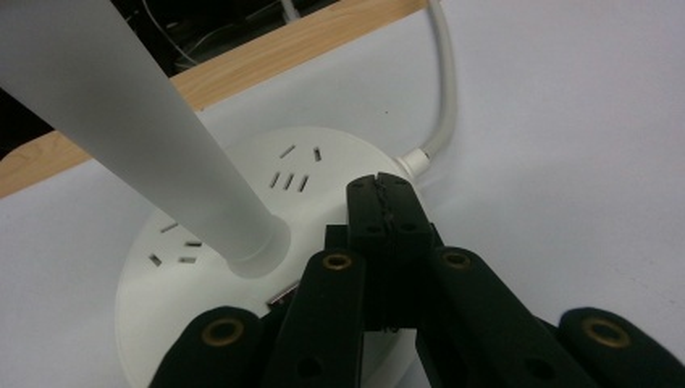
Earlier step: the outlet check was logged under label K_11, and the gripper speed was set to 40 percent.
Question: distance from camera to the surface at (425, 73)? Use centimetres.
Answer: 19.4 cm.

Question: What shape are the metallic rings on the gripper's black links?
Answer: Round

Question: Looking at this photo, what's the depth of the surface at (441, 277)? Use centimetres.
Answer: Close to 6.8 cm.

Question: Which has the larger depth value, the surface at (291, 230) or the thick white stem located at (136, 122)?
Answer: I'd go with the surface at (291, 230).

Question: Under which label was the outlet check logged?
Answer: The outlet check was logged under label K_11.

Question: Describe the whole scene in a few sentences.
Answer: A black gripper with closed jaws reaches over a white power strip that has a round base, a thick column and several outlet slots. A thick cord runs from the base across a white surface. Behind it is a light wood edge, with a dark area containing some thin cables beyond.

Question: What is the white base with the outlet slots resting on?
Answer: It is resting on a white surface.

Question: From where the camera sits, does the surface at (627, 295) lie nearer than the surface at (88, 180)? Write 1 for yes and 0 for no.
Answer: 1

